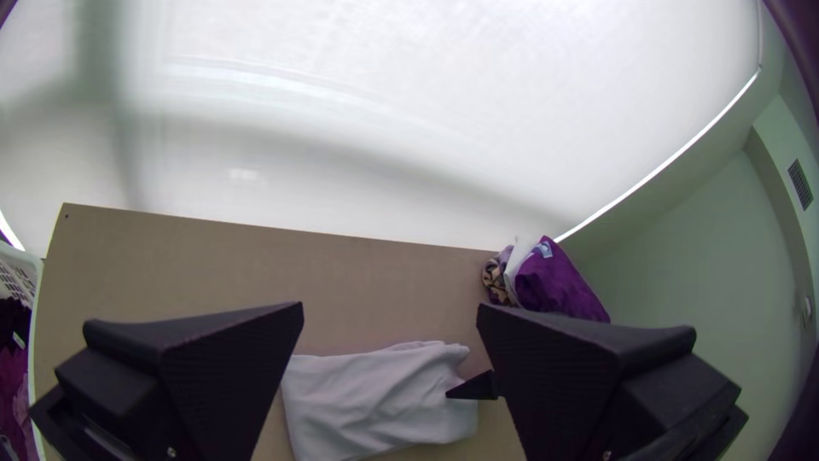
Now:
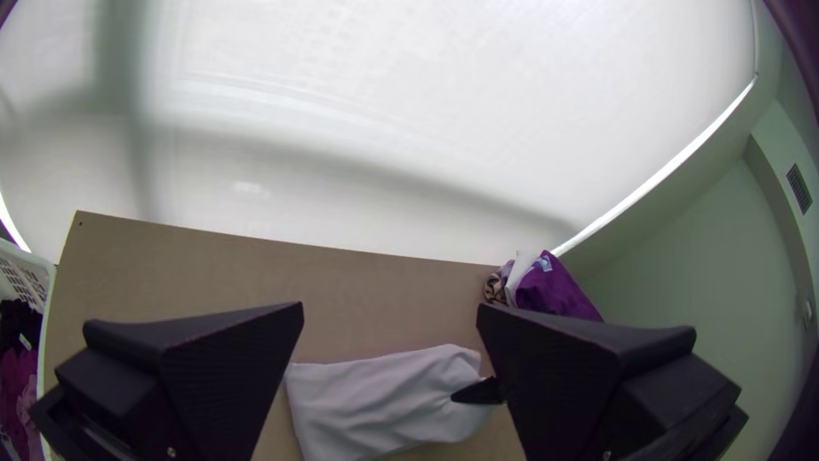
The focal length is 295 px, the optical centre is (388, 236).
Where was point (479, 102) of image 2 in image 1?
[478, 82]
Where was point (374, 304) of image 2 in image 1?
[369, 292]
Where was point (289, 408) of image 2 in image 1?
[282, 402]
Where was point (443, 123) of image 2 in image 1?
[440, 104]
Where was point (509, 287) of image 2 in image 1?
[508, 273]
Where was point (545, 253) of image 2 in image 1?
[545, 238]
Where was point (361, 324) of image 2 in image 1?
[355, 314]
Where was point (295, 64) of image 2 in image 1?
[283, 43]
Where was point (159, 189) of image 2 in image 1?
[147, 179]
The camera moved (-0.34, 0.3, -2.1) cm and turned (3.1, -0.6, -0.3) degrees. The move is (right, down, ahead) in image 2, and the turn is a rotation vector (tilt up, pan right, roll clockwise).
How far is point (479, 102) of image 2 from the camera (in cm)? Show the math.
Same point in image 1: (478, 82)
Lens distortion: too large to triangulate
Depth ~ 41.8 cm
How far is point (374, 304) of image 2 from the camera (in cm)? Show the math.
Same point in image 1: (369, 292)
Lens distortion: small
Corrected for the turn = (369, 292) rotated by (-3.1, 0.6, 0.3) degrees = (372, 309)
Disparity in y = 309 - 304 = 5 px, too small to triangulate
Depth ~ 53.1 cm
